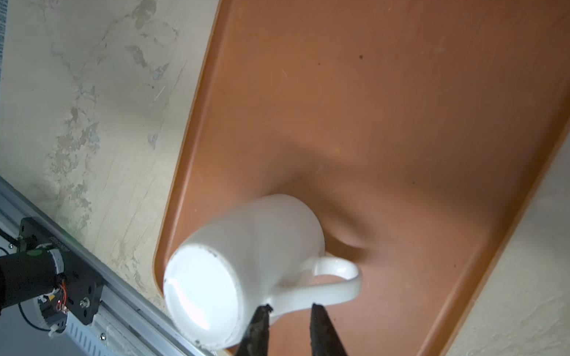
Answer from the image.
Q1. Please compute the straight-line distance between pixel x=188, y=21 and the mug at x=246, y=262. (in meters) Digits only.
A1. 0.247

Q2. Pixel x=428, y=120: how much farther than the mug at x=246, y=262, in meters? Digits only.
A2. 0.045

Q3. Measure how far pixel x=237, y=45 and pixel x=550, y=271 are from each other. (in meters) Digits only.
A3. 0.284

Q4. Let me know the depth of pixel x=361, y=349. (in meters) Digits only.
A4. 0.197

